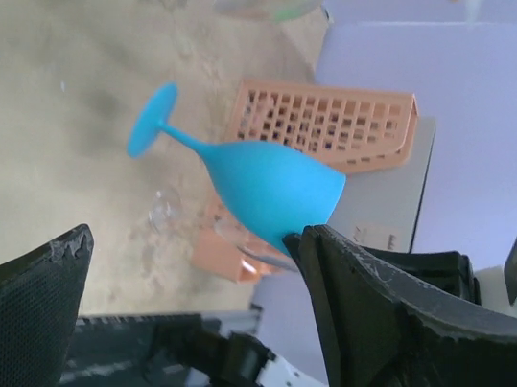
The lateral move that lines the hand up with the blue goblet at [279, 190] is 5 centimeters right.
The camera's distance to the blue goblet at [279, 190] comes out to 31 centimeters.
